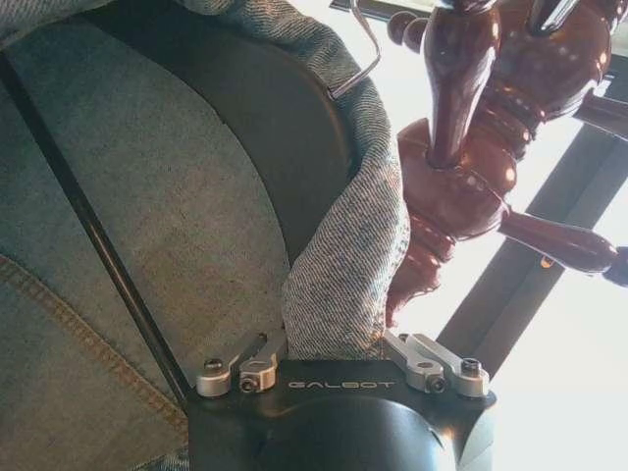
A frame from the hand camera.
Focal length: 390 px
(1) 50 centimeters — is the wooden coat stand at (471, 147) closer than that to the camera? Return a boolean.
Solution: true
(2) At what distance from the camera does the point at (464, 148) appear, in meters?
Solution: about 0.226 meters
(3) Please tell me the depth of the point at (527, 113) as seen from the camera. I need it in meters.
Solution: about 0.238 meters
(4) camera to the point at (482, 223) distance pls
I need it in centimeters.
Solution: about 23.9 centimeters
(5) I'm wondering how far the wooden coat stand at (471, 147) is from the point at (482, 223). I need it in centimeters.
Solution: about 4.7 centimeters
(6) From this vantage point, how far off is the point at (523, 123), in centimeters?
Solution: about 24.1 centimeters
